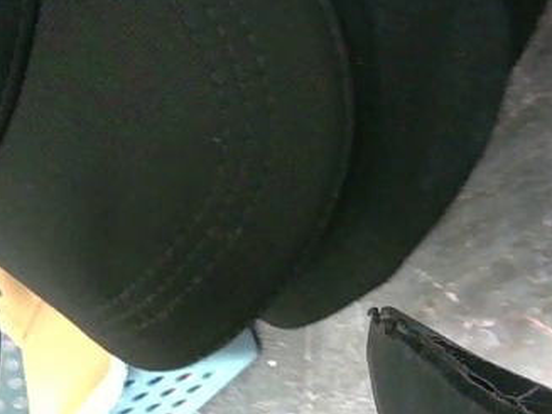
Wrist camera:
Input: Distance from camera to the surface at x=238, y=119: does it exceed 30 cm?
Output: no
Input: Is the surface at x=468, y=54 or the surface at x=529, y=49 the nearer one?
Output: the surface at x=468, y=54
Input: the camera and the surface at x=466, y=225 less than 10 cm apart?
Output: no
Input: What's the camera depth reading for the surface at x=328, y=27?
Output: 13.8 cm
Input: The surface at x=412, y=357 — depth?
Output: 12.2 cm
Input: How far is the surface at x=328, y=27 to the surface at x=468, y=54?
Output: 3.6 cm
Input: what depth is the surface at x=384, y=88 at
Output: 15.0 cm
